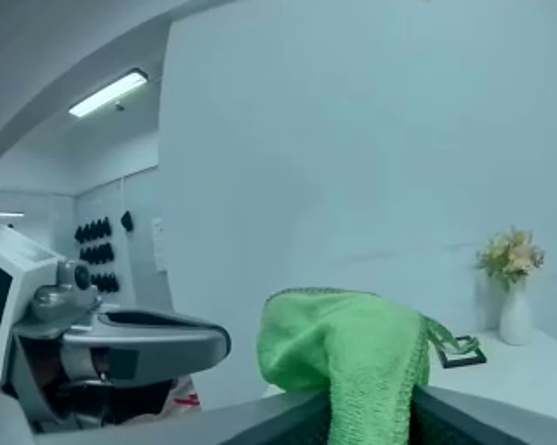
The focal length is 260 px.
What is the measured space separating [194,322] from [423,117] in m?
0.801

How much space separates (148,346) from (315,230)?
66.2cm

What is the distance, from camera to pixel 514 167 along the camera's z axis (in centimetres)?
58.2

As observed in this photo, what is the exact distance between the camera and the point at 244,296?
84.8 cm

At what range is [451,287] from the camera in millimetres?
626

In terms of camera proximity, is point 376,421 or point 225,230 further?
point 225,230

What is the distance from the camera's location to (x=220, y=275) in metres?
0.881

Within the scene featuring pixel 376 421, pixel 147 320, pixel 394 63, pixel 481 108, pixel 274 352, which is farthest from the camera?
pixel 394 63

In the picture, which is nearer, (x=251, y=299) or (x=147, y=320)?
(x=147, y=320)

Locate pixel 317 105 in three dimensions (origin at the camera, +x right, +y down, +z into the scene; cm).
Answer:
(10.5, -36.7, 80.4)

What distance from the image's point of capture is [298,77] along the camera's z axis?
0.834 metres

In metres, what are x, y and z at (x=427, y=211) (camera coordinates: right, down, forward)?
(0.417, -0.043, 0.670)

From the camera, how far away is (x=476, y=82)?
0.641m

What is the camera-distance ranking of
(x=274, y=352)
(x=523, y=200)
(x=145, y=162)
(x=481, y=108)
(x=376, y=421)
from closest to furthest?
1. (x=376, y=421)
2. (x=274, y=352)
3. (x=523, y=200)
4. (x=481, y=108)
5. (x=145, y=162)

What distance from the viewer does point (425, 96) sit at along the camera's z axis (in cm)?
69.4

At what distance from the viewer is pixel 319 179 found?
785 millimetres

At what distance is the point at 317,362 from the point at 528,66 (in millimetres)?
1108

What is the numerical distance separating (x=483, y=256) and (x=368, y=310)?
0.614 metres

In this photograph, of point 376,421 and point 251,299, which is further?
point 251,299

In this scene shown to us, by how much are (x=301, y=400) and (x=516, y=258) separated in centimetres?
65.4

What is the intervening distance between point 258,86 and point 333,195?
1.491 feet

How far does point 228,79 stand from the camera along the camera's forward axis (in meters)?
0.919

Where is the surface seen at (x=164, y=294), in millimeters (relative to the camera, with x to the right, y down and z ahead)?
(-1404, 820, 3209)
